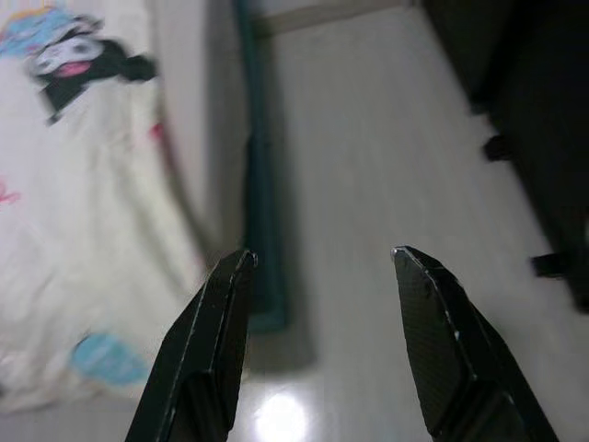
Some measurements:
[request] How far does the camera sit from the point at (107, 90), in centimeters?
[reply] ~49 cm
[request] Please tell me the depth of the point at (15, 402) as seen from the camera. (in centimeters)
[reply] ~41 cm
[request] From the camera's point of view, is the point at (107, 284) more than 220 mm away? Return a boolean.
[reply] true
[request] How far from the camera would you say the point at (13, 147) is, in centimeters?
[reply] ~45 cm
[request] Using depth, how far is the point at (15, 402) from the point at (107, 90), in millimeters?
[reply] ~382 mm
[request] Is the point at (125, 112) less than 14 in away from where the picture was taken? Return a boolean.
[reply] false
